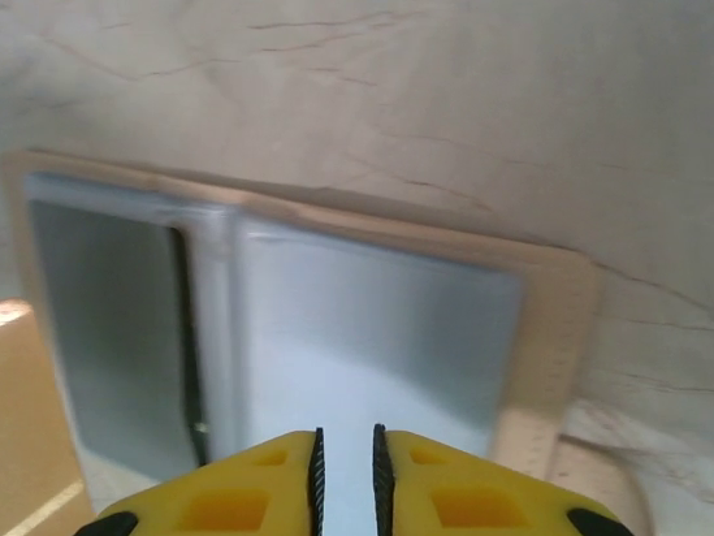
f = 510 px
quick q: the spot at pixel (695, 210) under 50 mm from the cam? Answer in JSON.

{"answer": false}

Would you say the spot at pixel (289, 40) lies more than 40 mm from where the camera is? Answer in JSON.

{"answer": true}

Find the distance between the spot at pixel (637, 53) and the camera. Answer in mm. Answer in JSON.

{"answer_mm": 78}

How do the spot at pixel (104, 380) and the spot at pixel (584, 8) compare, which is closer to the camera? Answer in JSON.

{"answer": "spot at pixel (584, 8)"}

